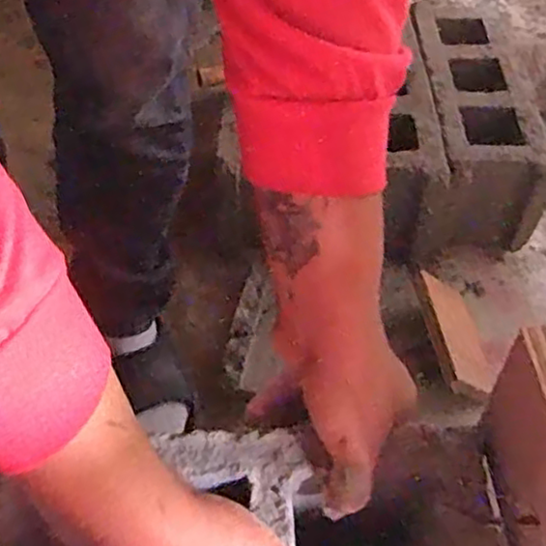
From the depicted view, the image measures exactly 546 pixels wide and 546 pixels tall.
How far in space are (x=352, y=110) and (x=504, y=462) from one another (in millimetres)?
210

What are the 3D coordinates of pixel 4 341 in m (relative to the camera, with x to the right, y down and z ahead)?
(-0.104, 0.025, 0.261)

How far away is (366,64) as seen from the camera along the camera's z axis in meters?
0.298

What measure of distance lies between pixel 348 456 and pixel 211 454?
8.4cm

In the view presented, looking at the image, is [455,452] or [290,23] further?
[455,452]

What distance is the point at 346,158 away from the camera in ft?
1.041

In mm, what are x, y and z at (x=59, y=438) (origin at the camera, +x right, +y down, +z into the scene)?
(-87, 65, 280)

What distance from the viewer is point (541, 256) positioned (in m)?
1.040

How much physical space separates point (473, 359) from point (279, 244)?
62.4cm

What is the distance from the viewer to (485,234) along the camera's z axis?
1024 mm

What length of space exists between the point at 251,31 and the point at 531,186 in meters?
0.705

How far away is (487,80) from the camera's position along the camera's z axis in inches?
39.82

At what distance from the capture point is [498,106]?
0.969m

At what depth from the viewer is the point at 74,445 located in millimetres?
286

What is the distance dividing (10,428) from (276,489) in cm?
17.8

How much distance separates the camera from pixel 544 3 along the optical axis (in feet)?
4.783

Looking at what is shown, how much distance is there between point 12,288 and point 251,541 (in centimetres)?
16.8

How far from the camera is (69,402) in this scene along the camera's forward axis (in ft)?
0.929

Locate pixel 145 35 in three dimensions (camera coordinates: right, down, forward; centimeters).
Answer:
(-9.7, -18.1, 48.4)
